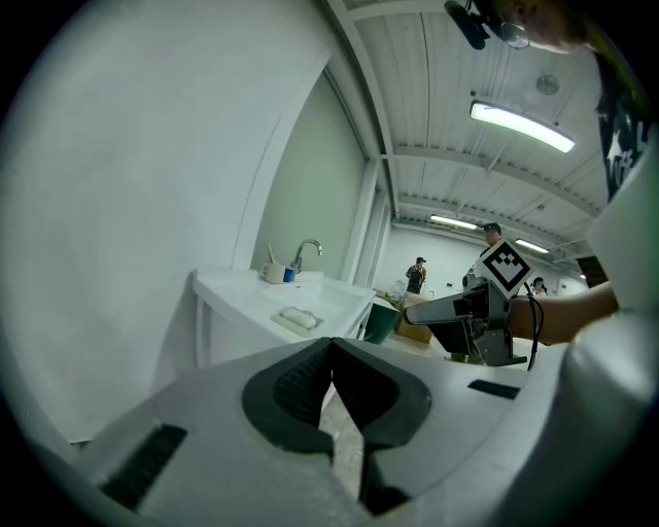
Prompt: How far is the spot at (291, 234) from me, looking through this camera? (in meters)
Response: 1.069 meters

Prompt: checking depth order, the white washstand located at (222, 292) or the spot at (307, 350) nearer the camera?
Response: The spot at (307, 350)

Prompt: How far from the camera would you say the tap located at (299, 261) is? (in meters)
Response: 0.904 meters

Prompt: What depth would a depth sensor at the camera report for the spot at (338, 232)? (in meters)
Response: 1.787 meters

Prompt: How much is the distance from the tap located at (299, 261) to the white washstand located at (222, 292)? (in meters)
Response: 0.527 meters

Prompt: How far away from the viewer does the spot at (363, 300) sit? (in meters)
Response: 0.834 meters

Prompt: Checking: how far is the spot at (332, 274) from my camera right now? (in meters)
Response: 1.876 meters

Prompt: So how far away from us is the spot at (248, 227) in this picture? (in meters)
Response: 0.600 meters

